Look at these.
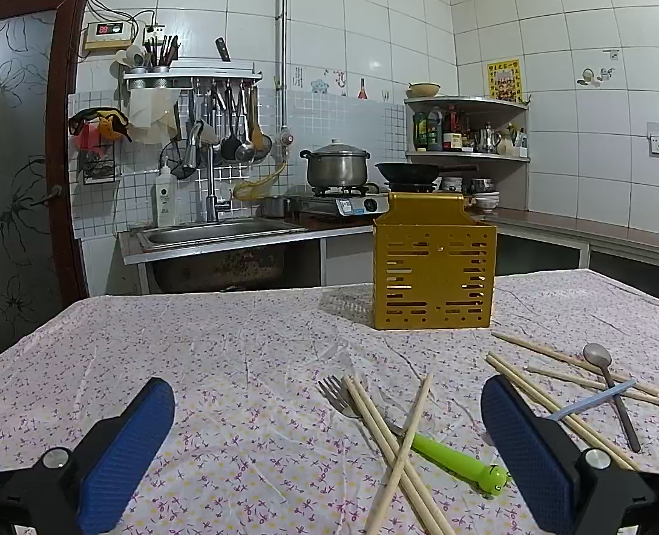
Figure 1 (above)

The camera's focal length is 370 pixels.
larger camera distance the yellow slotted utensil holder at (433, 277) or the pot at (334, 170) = The pot
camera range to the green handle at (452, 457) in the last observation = 218 millimetres
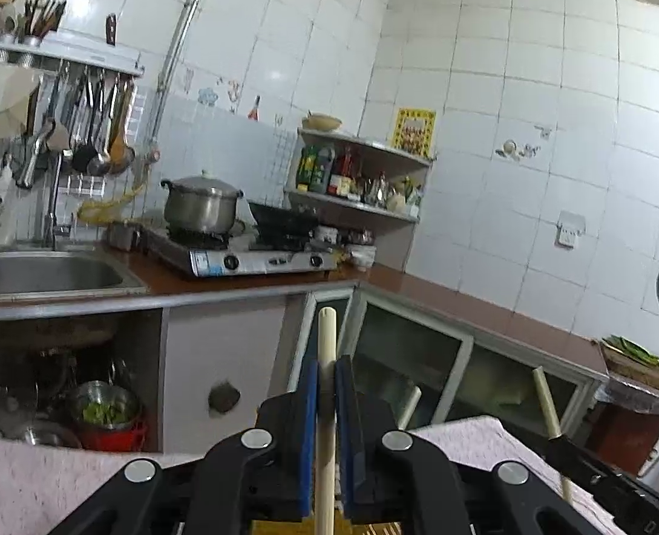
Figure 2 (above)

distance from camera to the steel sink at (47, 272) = 842 millimetres
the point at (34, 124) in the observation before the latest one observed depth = 1059 millimetres
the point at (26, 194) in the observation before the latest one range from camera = 1103 millimetres
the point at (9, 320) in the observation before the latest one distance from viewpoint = 1134 millimetres
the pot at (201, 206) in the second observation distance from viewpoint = 1116 millimetres
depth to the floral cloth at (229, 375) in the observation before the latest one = 346 millimetres
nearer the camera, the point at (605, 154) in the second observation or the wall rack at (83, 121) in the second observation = The wall rack at (83, 121) in the second observation
